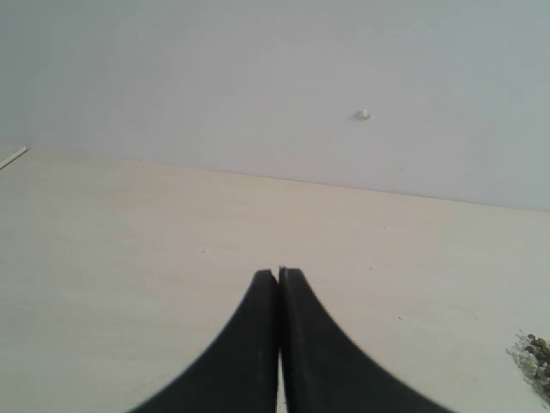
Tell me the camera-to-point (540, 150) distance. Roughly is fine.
around 65 centimetres
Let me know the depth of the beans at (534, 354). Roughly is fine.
around 42 centimetres
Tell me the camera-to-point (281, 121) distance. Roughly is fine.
around 64 centimetres
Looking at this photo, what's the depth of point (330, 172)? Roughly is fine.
around 69 centimetres
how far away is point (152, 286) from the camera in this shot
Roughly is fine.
around 43 centimetres
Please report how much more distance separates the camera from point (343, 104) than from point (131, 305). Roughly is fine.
around 22 centimetres
